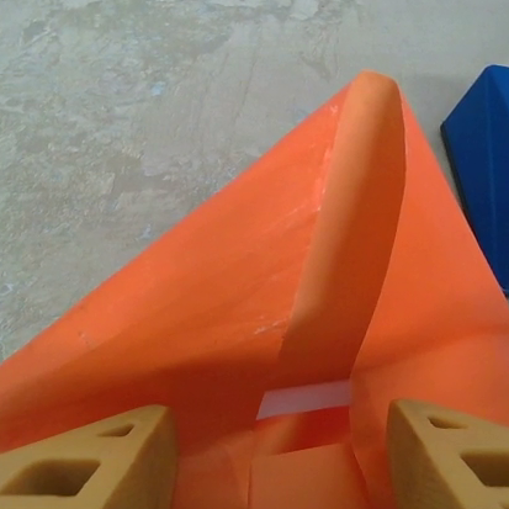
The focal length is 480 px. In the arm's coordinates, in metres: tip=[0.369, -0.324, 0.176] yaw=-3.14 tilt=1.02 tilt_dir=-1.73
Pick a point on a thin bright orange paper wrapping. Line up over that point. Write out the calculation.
Thin bright orange paper wrapping: pixel (334, 266)
Spot straight below the gripper: (276, 424)
Gap right in the picture ≈ 0.005 m
Gap up in the picture ≈ 0.025 m
Picture right, in the arm's axes = (cos(yaw), sin(yaw)) = (cos(-3.14), sin(-3.14)) = (-1.000, -0.002)
Picture up, in the arm's axes = (-sin(yaw), cos(yaw)) = (0.002, -1.000)
Move = gap right × picture right + gap up × picture up = 0.005 × (-1.000, -0.002) + 0.025 × (0.002, -1.000) = (-0.005, -0.025) m
Goal = tip + move = (0.369, -0.324) + (-0.005, -0.025) = (0.364, -0.349) m
Distance to move = √((-0.005)² + (-0.025)²) = 0.025 m
Lined up already (within 0.02 m)? 0.025 ≥ 0.02, so no
